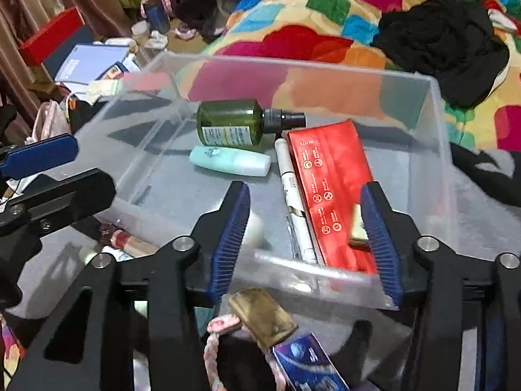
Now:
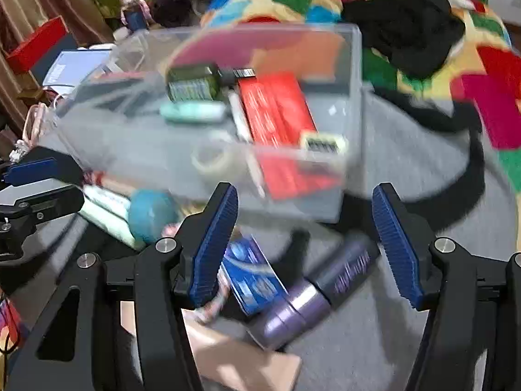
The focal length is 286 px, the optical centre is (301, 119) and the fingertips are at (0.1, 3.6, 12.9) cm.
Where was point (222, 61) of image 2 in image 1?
[265, 98]
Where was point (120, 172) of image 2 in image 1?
[143, 234]
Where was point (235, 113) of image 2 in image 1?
[283, 171]
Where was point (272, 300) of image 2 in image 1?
out of view
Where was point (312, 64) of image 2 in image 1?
[371, 107]
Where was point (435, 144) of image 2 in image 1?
[499, 216]
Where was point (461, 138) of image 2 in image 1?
out of view
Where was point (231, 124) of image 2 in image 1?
[278, 182]
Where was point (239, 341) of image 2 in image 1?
out of view
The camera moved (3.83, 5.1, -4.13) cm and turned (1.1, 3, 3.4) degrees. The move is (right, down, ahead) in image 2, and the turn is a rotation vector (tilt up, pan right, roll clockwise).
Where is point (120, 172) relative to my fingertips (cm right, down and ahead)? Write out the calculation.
Same point in image 1: (143, 234)
Lens distortion: too large to triangulate
Depth ≈ 20.5 cm
Right of the camera ≈ -15.5 cm
Down from the camera ≈ 4.5 cm
From the fingertips = (right, down, depth) − fingertips = (-15.5, 4.5, 20.5) − (0.1, 3.6, 12.9) = (-15.6, 0.9, 7.6) cm
Would closing now pinch that exact spot? no
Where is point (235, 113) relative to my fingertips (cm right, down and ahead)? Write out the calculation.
Same point in image 1: (283, 171)
Lens distortion: small
Corrected for the turn = (283, 171) rotated by (-1.1, -3, -3.4) degrees = (271, 178)
Parallax in y = 178 − 113 = 65 px
Pixels from centre = 178 − 119 = 59 px
Depth = (focal length × move down − pixels from centre × move ahead) ÷ parallax = (286 × 5.1 − 59 × (-4.13)) ÷ 65 = (1458.6 − (-243.67)) ÷ 65 = 1702.27 ÷ 65 = 26.2 cm
Right of the camera ≈ -6.2 cm
Down from the camera ≈ -0.5 cm
From the fingertips = (right, down, depth) − fingertips = (-6.2, -0.5, 26.2) − (0.1, 3.6, 12.9) = (-6.3, -4.1, 13.3) cm
Would closing now pinch that exact spot? no
